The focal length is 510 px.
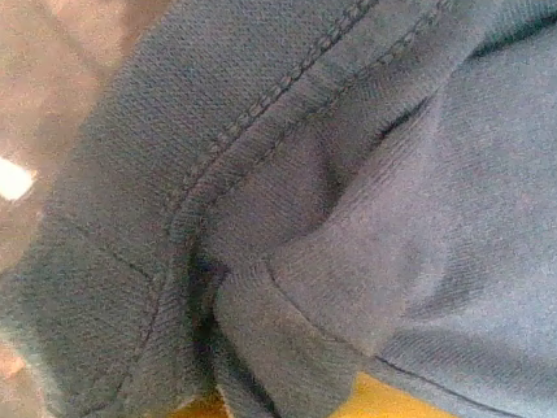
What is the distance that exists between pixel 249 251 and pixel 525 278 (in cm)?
5.2

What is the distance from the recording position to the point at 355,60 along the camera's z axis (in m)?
0.07

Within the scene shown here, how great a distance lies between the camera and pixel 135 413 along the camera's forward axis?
0.07 m

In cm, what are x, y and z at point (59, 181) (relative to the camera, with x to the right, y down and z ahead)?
(-3.2, -0.4, 7.5)

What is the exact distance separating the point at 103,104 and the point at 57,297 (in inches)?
1.13

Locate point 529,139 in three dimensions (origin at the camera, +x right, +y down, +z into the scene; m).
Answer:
(0.043, -0.012, 0.086)

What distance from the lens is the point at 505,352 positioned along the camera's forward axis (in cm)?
10.1

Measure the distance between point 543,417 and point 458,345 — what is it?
32 millimetres

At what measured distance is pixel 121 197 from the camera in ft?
0.25

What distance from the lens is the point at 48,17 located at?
0.07 m

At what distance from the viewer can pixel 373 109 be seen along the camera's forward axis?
0.256 ft

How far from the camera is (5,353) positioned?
9.0 centimetres

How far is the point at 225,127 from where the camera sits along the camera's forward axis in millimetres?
74

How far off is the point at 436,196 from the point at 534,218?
20mm

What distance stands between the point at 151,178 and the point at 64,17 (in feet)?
0.08

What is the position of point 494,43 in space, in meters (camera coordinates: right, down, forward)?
(0.035, -0.027, 0.081)

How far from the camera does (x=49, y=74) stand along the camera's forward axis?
7.2cm

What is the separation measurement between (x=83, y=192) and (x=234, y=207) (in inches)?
0.89
